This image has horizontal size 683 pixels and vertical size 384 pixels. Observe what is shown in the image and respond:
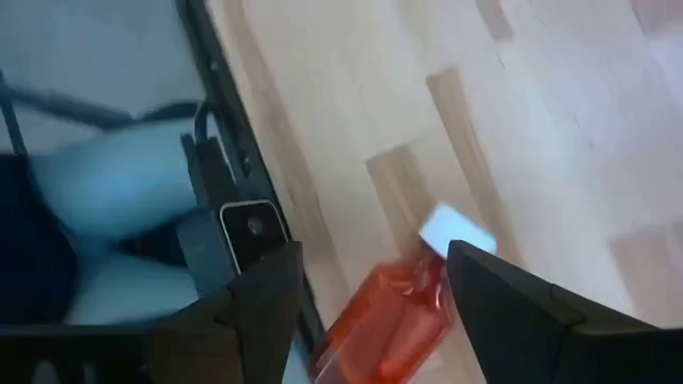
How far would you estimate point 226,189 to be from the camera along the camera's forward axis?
0.556ft

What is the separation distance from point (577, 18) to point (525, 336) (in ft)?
0.502

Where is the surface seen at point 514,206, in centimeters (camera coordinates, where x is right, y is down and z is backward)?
(8.2, 0.6, -16.4)

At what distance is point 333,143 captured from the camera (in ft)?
0.629

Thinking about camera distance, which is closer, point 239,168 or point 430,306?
point 430,306

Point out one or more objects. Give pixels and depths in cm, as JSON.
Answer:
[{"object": "tiny red-white bottle", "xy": [397, 309], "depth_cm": 17.1}]

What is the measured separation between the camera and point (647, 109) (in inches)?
5.76

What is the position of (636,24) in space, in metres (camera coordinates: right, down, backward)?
(0.125, -0.072, -0.147)

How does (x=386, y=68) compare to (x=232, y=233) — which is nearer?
(x=232, y=233)

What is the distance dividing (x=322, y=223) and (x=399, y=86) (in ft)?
0.276

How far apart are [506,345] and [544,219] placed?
0.347 feet

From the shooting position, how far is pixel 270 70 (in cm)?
20.3

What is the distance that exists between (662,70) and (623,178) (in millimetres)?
47

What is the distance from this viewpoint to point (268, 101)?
8.03 inches

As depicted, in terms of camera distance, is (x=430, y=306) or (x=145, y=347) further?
(x=430, y=306)

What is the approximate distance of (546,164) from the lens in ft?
0.522

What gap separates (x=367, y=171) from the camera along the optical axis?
18.6 cm

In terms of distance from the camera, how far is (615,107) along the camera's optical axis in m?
0.150
